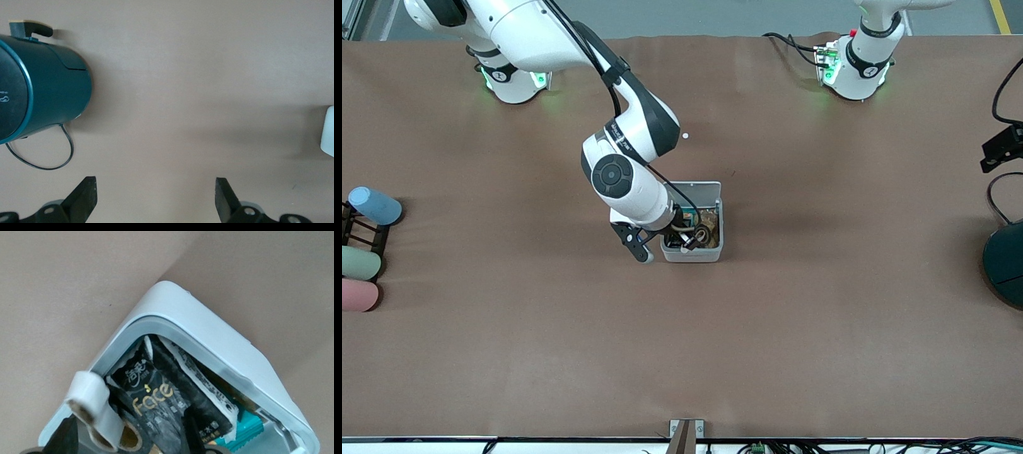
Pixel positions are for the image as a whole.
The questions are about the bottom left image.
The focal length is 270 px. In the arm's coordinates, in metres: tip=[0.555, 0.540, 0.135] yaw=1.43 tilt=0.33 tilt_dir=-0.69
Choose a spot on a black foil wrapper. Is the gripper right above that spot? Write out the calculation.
Black foil wrapper: pixel (162, 402)
Where the gripper would land: (132, 415)
Offset right in the picture ≈ 0.019 m
Offset up in the picture ≈ 0.013 m
Picture right, in the arm's axes = (cos(yaw), sin(yaw)) = (cos(1.43), sin(1.43)) = (0.140, 0.990)
Picture up, in the arm's axes = (-sin(yaw), cos(yaw)) = (-0.990, 0.140)
Move = offset right * picture right + offset up * picture up = 0.019 * (0.140, 0.990) + 0.013 * (-0.990, 0.140) = (-0.010, 0.021) m
New position = tip + move = (0.555, 0.540) + (-0.010, 0.021) = (0.545, 0.561) m
Distance to move = sqrt((-0.010)^2 + 0.021^2) = 0.023 m
Lined up (within 0.02 m)? 0.023 >= 0.02, so no
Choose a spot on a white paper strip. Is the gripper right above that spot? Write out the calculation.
White paper strip: pixel (91, 402)
Where the gripper would land: (132, 415)
Offset right in the picture ≈ -0.018 m
Offset up in the picture ≈ 0.025 m
Picture right, in the arm's axes = (cos(yaw), sin(yaw)) = (cos(1.43), sin(1.43)) = (0.140, 0.990)
Picture up, in the arm's axes = (-sin(yaw), cos(yaw)) = (-0.990, 0.140)
Move = offset right * picture right + offset up * picture up = -0.018 * (0.140, 0.990) + 0.025 * (-0.990, 0.140) = (-0.027, -0.014) m
New position = tip + move = (0.555, 0.540) + (-0.027, -0.014) = (0.528, 0.526) m
Distance to move = sqrt((-0.027)^2 + (-0.014)^2) = 0.030 m
Lined up (within 0.02 m)? 0.030 >= 0.02, so no
